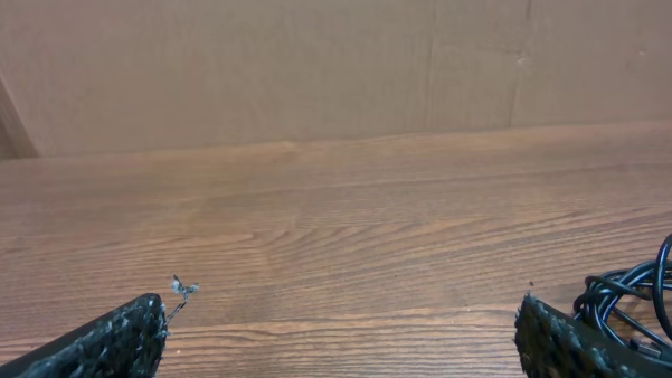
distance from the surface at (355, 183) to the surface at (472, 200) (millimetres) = 148
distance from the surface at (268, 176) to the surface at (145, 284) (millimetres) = 218
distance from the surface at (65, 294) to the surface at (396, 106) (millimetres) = 492
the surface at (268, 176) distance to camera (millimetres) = 515
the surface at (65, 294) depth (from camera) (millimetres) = 343
